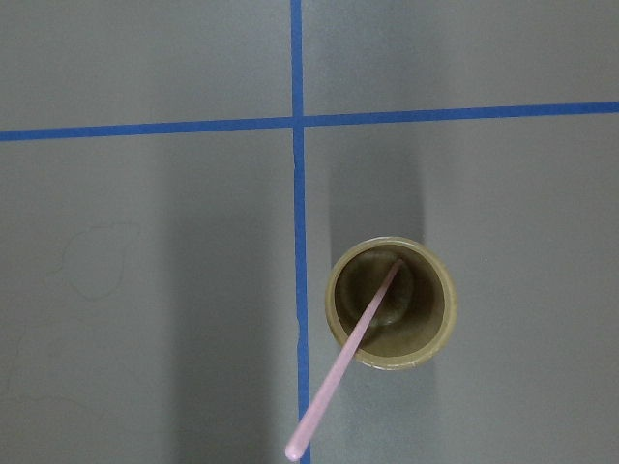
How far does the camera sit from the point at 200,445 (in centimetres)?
40.6

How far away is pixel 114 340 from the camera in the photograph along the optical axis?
416mm

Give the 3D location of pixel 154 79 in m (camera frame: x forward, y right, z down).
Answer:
(0.424, -0.148, -0.143)

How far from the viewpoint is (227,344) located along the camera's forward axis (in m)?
0.408

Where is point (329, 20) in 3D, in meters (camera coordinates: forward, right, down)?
(0.413, 0.017, -0.194)

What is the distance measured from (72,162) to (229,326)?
217 millimetres

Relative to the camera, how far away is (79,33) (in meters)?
0.432

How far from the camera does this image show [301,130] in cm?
41.0

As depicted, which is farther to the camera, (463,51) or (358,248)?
(463,51)

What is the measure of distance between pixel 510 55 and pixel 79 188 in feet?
1.361

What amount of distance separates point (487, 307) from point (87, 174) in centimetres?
38.8

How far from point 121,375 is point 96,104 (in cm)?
25.7

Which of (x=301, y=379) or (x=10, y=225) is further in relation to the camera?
(x=10, y=225)

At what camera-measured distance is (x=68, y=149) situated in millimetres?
428

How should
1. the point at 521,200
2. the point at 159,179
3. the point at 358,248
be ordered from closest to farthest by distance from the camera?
the point at 358,248 → the point at 521,200 → the point at 159,179

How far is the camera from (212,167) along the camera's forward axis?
16.36 inches

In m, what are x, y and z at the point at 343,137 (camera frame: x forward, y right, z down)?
(0.407, 0.030, -0.085)

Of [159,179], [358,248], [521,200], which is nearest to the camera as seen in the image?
[358,248]

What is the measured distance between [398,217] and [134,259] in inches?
9.72

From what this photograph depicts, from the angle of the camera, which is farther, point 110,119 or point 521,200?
point 110,119

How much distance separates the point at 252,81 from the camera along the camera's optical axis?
1.364 ft

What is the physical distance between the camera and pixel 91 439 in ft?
1.359

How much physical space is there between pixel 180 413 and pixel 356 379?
0.164m
